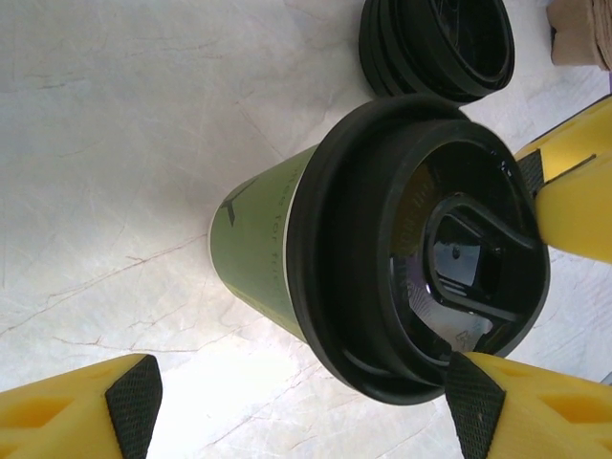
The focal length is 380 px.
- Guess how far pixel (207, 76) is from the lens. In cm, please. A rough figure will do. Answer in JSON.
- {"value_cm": 19}
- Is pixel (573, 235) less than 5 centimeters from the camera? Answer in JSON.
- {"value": false}
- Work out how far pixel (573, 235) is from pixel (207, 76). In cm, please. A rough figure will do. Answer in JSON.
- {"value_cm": 17}
